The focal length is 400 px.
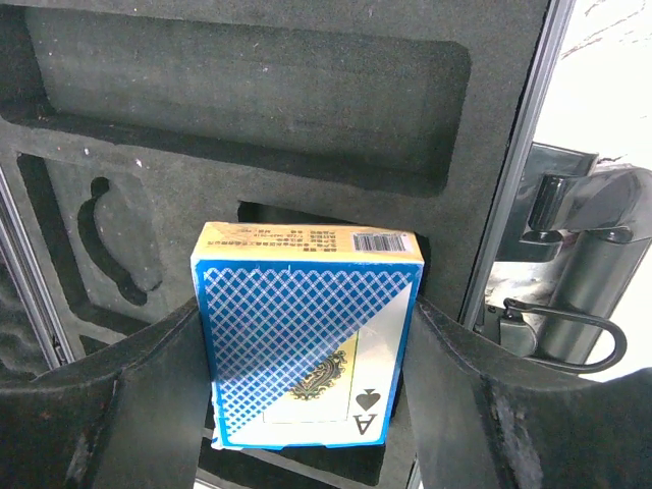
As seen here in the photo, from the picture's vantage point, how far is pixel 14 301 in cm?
22.2

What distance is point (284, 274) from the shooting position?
4.39 inches

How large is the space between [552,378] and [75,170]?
198 mm

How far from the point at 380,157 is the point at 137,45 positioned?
3.89 inches

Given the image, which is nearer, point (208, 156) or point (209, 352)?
point (209, 352)

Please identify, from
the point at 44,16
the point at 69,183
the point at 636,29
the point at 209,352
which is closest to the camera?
the point at 209,352

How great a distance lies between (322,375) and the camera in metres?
0.134

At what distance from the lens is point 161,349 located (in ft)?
0.281

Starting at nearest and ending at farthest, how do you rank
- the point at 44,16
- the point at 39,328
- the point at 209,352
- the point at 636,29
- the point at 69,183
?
the point at 209,352 < the point at 636,29 < the point at 44,16 < the point at 69,183 < the point at 39,328

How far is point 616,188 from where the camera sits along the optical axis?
119 mm

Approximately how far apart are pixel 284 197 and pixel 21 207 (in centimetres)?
13.5

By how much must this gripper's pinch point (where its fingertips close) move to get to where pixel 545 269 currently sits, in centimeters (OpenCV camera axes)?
(9.7, -1.0, 1.8)

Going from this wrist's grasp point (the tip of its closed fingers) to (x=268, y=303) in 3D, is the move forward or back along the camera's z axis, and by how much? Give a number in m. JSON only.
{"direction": "back", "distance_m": 0.033}

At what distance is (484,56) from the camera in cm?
9.5

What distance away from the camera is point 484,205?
0.111 meters

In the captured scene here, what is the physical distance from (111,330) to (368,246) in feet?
0.519

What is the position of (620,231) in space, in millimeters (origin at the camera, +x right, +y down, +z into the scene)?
(96, -5, 129)

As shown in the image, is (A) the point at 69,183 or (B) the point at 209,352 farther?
(A) the point at 69,183

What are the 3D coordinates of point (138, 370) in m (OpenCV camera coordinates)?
(-0.037, 0.023, 0.076)

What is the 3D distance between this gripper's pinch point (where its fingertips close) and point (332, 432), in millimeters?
51

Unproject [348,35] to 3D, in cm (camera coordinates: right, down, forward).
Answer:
(0.6, -6.5, 12.1)

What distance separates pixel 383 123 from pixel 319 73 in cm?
2.6

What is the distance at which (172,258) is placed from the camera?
162 millimetres

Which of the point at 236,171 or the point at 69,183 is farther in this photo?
the point at 69,183

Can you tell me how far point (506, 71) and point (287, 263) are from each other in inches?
2.87

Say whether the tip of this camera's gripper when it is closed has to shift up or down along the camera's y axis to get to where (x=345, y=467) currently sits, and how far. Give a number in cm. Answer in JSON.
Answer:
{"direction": "down", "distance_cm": 9.5}

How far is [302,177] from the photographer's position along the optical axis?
0.413 ft
